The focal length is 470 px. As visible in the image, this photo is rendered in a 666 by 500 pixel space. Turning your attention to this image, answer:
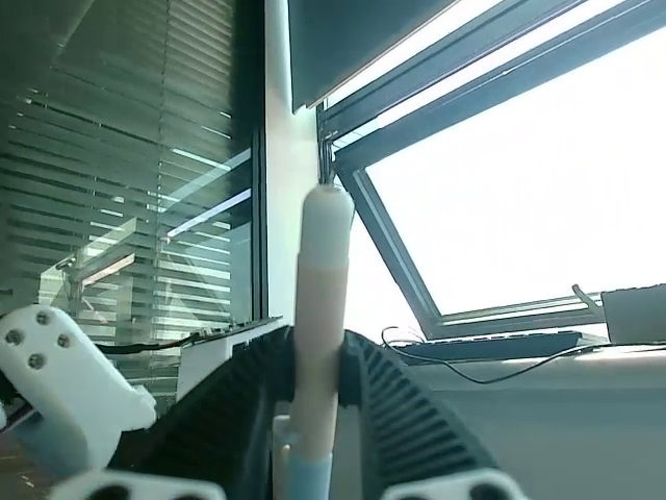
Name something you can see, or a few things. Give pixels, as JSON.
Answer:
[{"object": "windows", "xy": [541, 208]}]

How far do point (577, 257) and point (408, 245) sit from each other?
35.0cm

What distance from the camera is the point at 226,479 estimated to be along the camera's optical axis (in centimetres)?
7.6

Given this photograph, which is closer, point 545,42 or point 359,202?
point 545,42

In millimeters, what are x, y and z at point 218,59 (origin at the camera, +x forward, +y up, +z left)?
(920, 373, 250)

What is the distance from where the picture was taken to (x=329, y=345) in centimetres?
11.5

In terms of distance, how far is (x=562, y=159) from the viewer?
75.3cm

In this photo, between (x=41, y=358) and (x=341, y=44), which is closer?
(x=41, y=358)

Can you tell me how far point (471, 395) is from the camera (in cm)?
51.0

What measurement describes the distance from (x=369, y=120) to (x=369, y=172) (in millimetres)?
137

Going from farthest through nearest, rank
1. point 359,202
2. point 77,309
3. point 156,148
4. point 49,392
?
1. point 359,202
2. point 156,148
3. point 77,309
4. point 49,392

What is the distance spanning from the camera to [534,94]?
0.73 metres

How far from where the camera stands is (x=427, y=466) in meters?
0.08

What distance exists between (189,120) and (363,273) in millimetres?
455

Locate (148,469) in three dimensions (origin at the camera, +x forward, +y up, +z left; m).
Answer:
(0.076, -0.035, 0.032)

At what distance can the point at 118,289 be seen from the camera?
2.323ft

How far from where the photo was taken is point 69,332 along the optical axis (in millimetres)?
164

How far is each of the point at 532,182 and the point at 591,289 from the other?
0.21 meters
